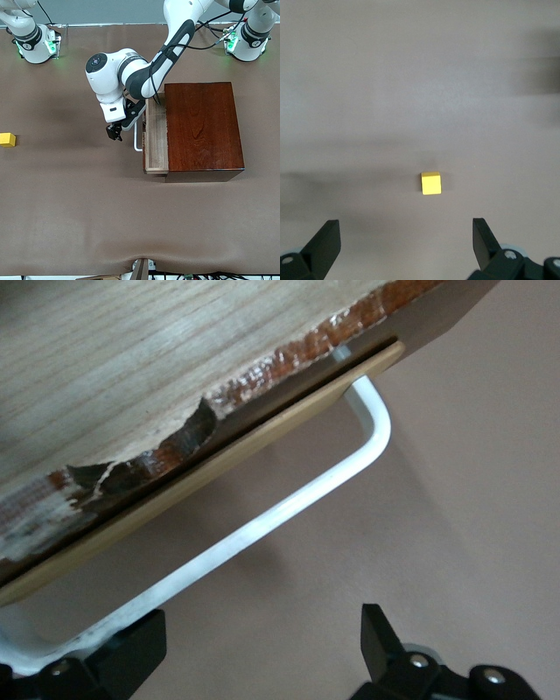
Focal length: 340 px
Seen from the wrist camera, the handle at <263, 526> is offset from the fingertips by 0.3 cm right.
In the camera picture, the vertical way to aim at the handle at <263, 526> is up.
